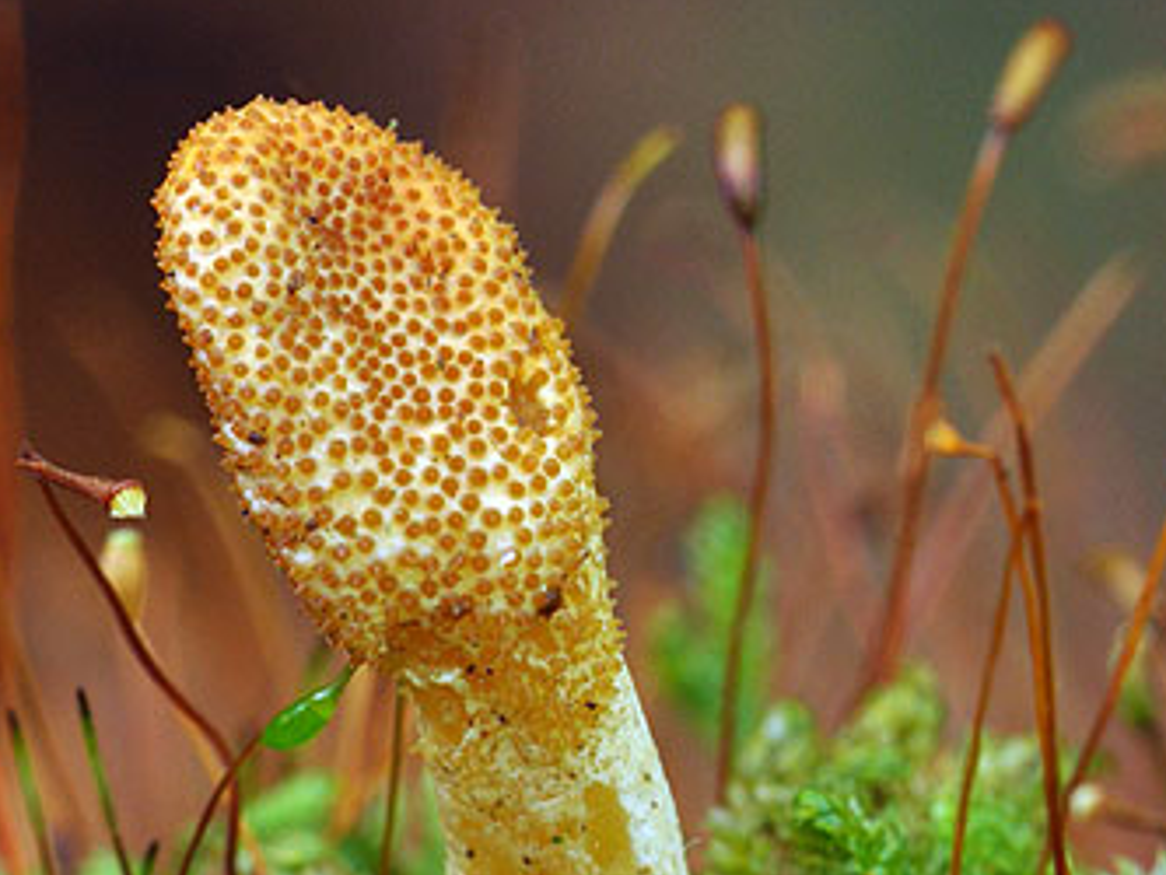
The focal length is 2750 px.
Q1. Tell me the actual length of the fungus cap located at <376, 379>.
A1. It comes to about 1.1 centimeters.

Q2. Jaw opening for the fungus cap located at <376, 379>?
A2. Something like 0.7 centimeters.

Q3. How far is the fungus cap located at <376, 379> from me, looking through this camera?
A3. Depth: 5.3 centimeters.

